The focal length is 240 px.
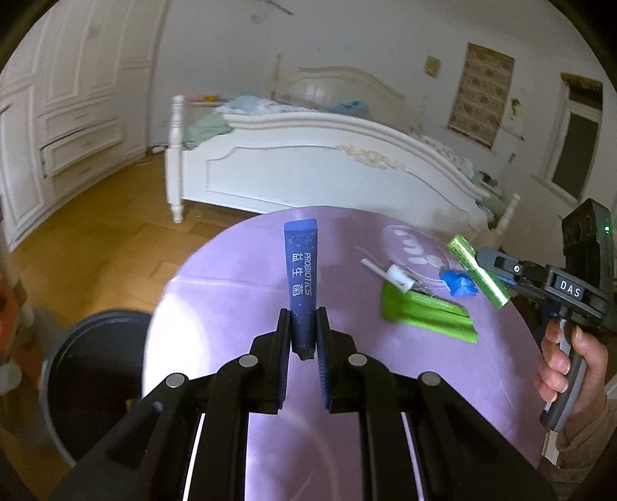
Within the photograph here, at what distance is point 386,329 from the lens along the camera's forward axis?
9.41 inches

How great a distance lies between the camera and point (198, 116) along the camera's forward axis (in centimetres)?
199.8

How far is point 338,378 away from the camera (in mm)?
74

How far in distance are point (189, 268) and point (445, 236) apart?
1.326m

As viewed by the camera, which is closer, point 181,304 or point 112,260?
point 181,304

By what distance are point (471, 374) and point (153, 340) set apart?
1.103ft

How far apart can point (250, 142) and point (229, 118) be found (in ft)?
0.498

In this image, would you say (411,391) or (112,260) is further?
(112,260)

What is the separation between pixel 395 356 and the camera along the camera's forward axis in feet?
0.702

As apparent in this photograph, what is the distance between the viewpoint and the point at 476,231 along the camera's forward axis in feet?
3.672

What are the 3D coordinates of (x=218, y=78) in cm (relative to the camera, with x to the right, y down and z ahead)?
(-97.1, -205.7, 203.8)

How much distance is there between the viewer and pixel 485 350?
0.769 feet

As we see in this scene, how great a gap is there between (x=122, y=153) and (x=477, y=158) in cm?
394.9

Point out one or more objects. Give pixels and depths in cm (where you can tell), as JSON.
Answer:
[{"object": "white bed", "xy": [316, 162], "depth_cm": 100.1}, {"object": "flattened green wrapper", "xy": [426, 316], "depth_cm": 26.1}, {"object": "green gum pack", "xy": [478, 271], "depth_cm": 17.0}, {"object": "crumpled blue wrapper", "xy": [461, 284], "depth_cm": 30.5}, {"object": "bench", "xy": [239, 308], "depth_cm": 21.6}, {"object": "dark round bin", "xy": [93, 378]}]

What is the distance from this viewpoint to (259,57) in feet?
6.935

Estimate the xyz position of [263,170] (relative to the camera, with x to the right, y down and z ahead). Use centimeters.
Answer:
(-18.0, -40.1, 104.2)

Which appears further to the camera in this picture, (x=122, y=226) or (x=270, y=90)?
(x=270, y=90)

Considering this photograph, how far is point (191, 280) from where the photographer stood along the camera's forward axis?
22.4 centimetres
